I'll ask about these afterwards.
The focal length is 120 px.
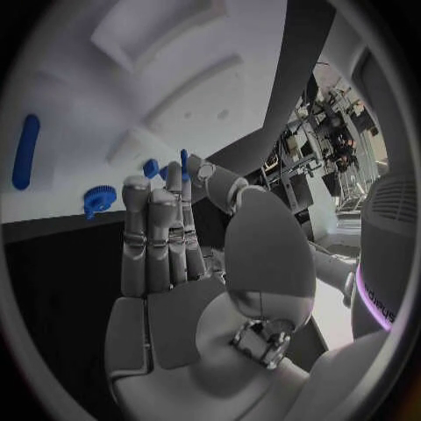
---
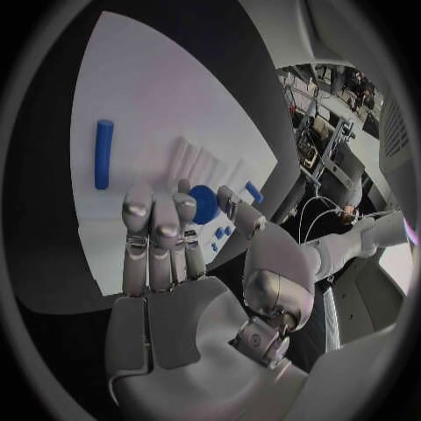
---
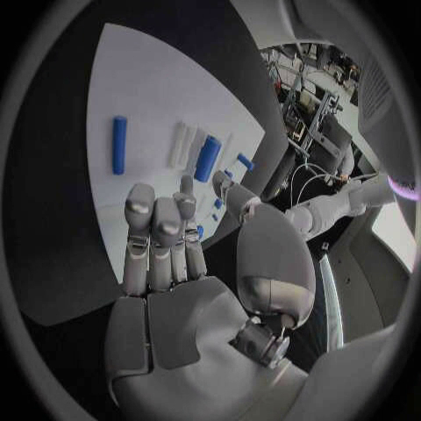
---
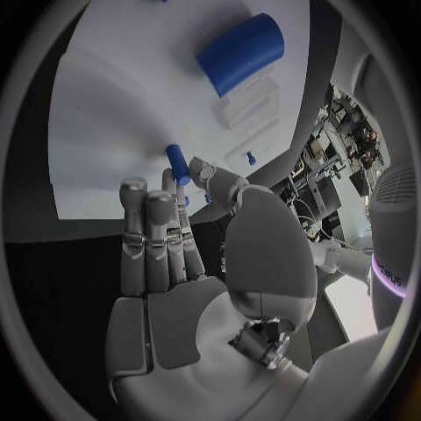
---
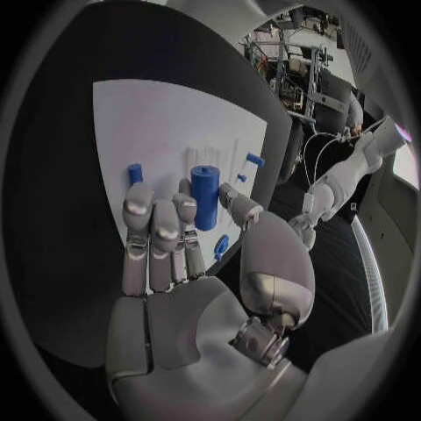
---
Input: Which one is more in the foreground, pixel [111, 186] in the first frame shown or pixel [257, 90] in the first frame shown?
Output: Pixel [257, 90] in the first frame shown
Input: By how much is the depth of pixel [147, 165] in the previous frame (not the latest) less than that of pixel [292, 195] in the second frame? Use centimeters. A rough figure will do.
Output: 104 cm
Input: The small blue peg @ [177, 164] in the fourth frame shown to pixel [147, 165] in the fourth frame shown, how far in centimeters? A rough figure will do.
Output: About 6 cm
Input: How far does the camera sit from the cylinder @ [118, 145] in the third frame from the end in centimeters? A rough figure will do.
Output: About 9 cm
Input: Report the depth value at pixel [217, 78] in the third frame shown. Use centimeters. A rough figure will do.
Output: About 13 cm
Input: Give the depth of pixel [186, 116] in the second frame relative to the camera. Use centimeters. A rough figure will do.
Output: About 11 cm
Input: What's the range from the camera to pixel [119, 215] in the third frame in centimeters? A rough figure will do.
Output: About 15 cm
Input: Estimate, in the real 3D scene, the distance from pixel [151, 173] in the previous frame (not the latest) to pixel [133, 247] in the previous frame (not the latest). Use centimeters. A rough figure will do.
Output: About 11 cm
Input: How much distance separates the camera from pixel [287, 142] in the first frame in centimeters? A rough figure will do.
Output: About 105 cm
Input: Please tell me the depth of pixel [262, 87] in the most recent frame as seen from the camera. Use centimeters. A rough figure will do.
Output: About 21 cm
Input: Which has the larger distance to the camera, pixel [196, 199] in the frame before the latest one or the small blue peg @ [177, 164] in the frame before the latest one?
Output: Pixel [196, 199] in the frame before the latest one
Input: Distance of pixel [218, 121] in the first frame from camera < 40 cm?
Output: Yes
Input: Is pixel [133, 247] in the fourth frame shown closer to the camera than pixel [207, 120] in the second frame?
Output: Yes
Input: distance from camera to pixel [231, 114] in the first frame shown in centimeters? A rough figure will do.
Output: About 15 cm
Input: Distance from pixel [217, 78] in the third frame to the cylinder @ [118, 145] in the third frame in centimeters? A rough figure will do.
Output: About 15 cm
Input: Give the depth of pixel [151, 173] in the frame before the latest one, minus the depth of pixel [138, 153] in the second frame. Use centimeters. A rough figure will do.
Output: 6 cm
